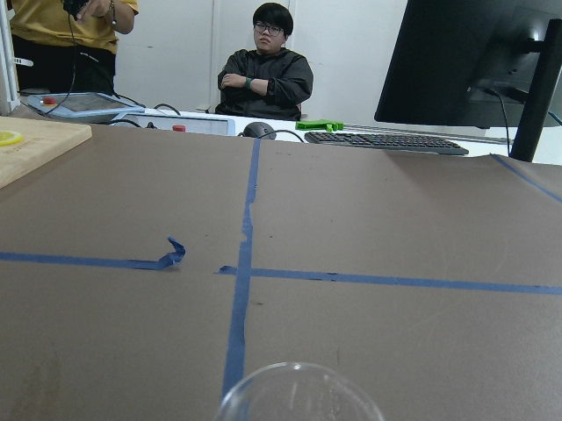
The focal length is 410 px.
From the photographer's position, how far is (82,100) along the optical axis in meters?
1.150

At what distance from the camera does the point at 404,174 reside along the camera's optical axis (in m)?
0.562

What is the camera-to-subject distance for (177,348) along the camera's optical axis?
0.222m

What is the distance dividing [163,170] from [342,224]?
22.5cm

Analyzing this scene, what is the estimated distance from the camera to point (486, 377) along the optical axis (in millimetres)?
225

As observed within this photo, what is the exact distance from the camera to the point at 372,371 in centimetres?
22.1

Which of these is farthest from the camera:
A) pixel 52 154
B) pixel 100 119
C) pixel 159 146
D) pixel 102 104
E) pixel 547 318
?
pixel 102 104

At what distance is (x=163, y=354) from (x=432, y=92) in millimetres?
671

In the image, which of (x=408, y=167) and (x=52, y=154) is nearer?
(x=52, y=154)

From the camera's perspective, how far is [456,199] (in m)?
0.492

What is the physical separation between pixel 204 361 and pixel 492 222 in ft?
1.157

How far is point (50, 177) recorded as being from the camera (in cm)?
42.5

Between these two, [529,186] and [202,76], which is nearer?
[529,186]

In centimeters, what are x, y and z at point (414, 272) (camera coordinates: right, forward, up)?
(10.6, 32.4, -5.1)

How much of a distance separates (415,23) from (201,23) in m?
1.943

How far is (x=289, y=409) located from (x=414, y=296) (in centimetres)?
13.9

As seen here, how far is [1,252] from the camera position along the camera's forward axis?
29.0 cm

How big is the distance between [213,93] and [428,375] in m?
2.423

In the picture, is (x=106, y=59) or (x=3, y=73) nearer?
(x=3, y=73)

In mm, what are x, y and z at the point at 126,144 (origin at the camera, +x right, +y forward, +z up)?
(-216, 561, 90)

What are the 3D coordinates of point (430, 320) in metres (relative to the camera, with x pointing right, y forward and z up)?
(0.098, 0.268, -0.074)

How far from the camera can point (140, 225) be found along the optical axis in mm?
348

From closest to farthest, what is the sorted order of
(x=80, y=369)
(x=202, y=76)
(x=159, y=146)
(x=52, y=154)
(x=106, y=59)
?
(x=80, y=369)
(x=52, y=154)
(x=159, y=146)
(x=106, y=59)
(x=202, y=76)
